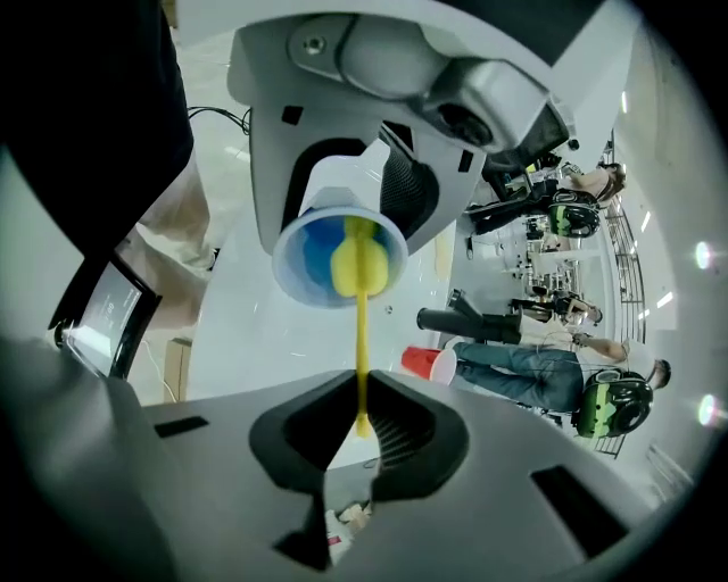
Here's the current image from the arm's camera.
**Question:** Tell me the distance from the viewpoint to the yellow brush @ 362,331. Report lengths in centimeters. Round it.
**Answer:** 12

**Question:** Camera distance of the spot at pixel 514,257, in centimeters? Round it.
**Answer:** 256

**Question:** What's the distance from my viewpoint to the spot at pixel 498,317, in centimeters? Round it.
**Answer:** 21

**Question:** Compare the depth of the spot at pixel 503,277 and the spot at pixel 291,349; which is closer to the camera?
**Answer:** spot at pixel 291,349

